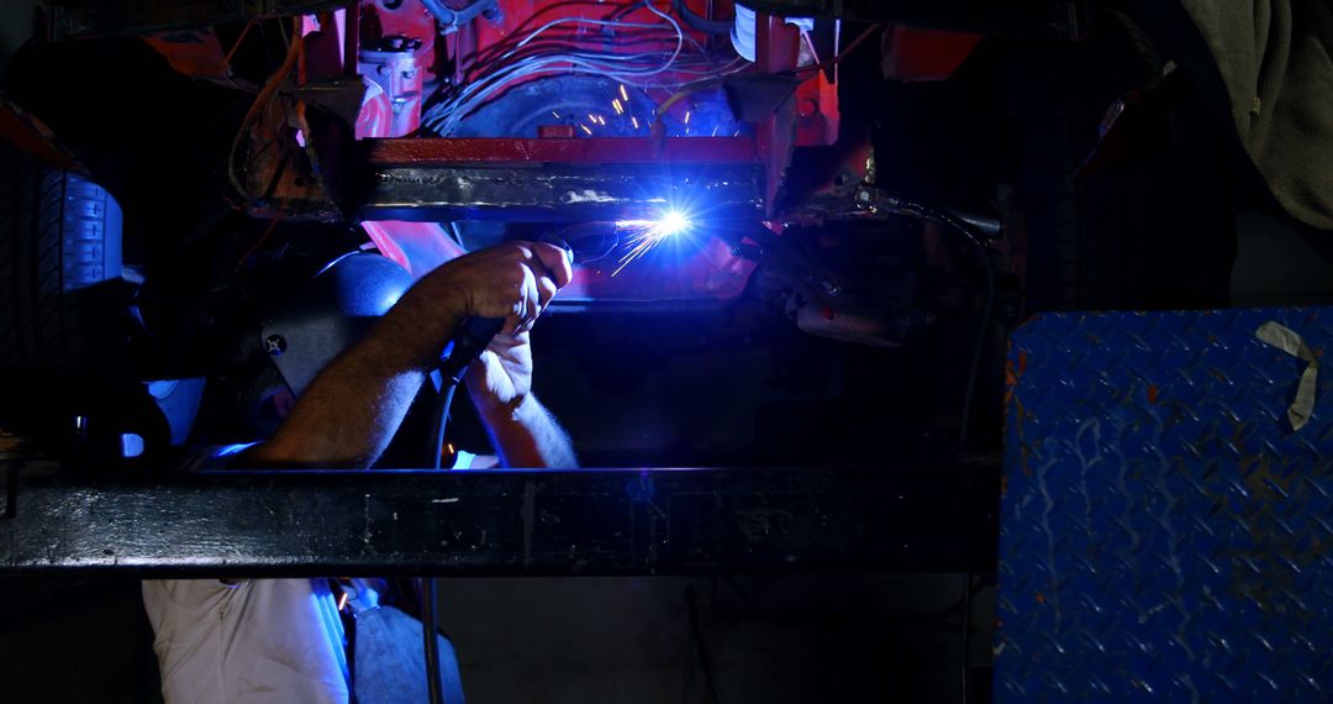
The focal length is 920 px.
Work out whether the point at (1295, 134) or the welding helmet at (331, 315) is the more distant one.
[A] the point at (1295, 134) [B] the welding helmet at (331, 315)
B
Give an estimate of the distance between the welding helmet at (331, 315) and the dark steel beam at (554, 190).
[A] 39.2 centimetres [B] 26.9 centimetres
A
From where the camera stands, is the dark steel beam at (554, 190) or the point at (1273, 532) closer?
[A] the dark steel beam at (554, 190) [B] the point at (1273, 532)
B
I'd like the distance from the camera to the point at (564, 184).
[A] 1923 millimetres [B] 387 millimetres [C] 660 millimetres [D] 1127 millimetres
D
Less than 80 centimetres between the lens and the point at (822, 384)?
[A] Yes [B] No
B
